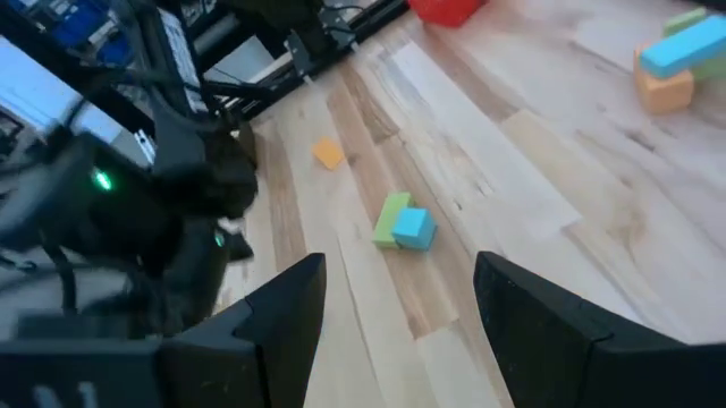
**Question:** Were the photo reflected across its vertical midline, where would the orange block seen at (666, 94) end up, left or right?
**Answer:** left

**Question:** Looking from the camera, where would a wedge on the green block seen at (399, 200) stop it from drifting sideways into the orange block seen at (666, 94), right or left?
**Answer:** right

